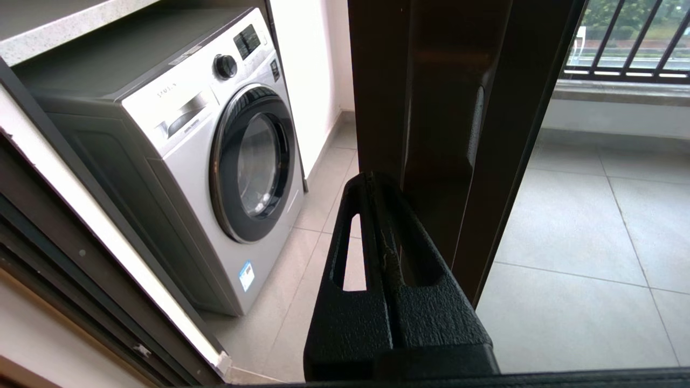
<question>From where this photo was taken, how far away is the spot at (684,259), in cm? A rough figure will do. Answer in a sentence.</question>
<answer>The distance between the lens and the spot at (684,259) is 138cm.</answer>
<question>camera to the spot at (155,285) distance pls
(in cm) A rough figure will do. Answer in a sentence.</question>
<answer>In camera coordinates, the spot at (155,285) has a depth of 78cm.</answer>
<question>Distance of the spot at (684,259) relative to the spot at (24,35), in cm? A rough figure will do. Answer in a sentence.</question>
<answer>The distance of the spot at (24,35) from the spot at (684,259) is about 219cm.</answer>
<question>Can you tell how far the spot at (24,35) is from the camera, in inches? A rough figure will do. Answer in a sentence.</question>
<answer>The range from the camera to the spot at (24,35) is 26in.</answer>
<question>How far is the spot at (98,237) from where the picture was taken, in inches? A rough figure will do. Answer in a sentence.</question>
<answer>The z-distance from the camera to the spot at (98,237) is 25in.</answer>
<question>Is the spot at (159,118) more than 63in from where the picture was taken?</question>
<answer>no</answer>
